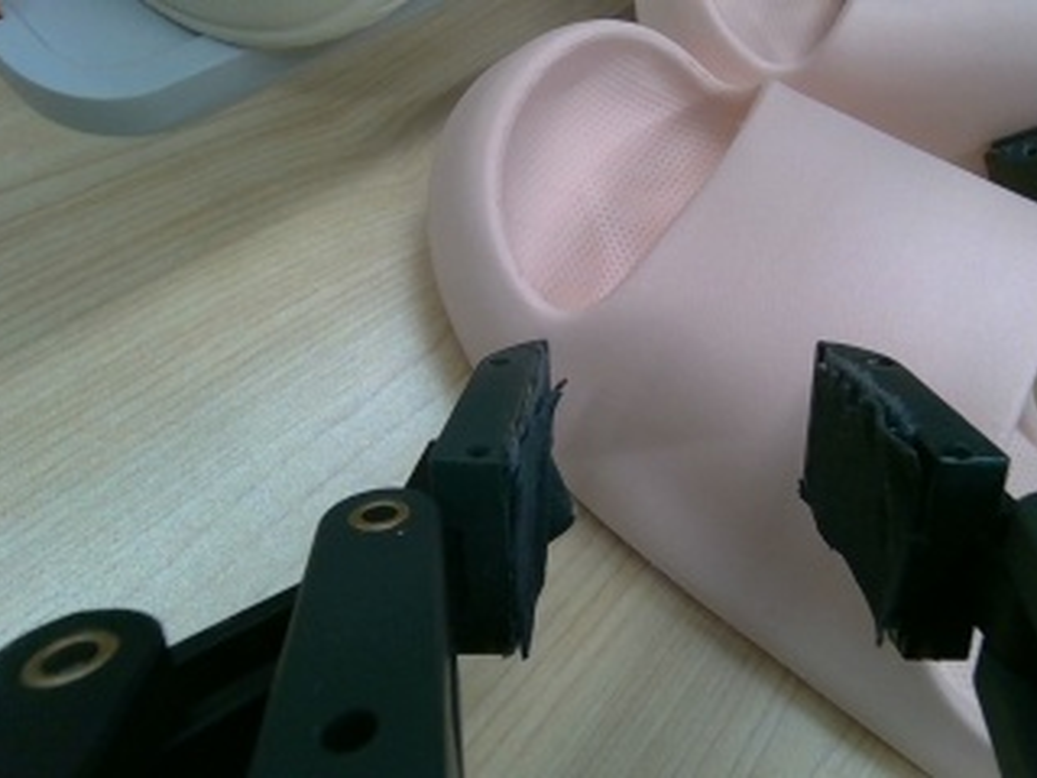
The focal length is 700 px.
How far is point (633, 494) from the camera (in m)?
0.149
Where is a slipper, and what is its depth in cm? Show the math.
Location: (685, 225)
Opposite edges: (664, 571), (866, 128)
Size in pixels = √((866 − 664)² + (571 − 128)²) = 487 px
Physical size ≈ 10.5 cm
Depth = focal length × physical size / size in pixels = 700 × 10.5 / 487 = 15.1 cm
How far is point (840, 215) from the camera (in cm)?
13.6
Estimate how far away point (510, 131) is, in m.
0.151
